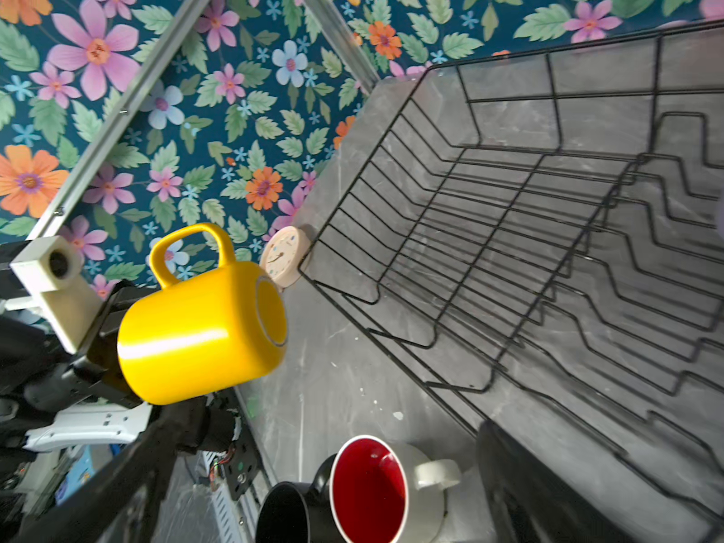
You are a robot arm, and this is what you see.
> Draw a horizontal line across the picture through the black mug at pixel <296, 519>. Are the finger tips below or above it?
above
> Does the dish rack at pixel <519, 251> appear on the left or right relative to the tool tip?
right
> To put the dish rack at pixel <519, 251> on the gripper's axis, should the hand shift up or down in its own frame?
down
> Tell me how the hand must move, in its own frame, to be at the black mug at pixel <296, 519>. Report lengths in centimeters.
left by 2.6 cm, down by 31.0 cm, forward by 12.3 cm
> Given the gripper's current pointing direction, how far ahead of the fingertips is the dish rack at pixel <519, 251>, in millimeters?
approx. 257 mm
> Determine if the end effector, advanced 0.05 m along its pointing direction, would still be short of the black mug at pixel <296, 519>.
yes
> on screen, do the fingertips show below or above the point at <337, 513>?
above
